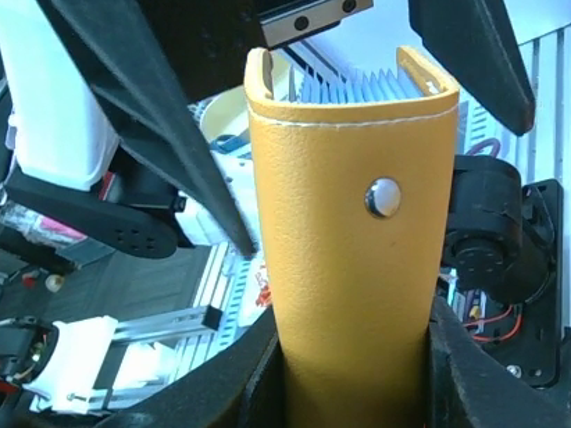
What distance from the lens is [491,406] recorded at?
7.5 cm

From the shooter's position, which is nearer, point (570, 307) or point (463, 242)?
point (463, 242)

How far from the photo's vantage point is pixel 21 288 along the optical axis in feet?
14.945

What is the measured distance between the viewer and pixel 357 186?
0.093 m

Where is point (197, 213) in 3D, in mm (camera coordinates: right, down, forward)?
(-62, 0, 464)

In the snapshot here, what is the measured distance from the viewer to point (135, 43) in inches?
6.12

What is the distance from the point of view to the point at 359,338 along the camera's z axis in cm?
10.5

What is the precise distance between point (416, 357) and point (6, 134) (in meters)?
0.540

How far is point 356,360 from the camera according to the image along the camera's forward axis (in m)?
0.106

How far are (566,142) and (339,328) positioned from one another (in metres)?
0.533

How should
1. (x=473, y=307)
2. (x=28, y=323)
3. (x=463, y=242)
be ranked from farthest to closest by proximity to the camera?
(x=28, y=323) → (x=473, y=307) → (x=463, y=242)

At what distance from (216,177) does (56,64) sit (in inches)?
9.58

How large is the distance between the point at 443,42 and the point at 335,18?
50mm

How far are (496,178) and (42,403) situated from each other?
873mm

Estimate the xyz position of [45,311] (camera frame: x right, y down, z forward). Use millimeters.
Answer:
(-1448, 608, 3970)

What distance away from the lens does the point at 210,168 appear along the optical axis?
0.533ft

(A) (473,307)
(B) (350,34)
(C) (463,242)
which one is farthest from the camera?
(B) (350,34)

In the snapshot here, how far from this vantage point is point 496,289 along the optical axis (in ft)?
1.487

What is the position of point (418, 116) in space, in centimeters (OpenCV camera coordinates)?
(2.1, -1.5, 9.1)

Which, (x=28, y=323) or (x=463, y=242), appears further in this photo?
(x=28, y=323)

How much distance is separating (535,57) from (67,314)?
3.455m

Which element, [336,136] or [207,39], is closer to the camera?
[336,136]

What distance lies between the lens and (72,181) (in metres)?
0.453
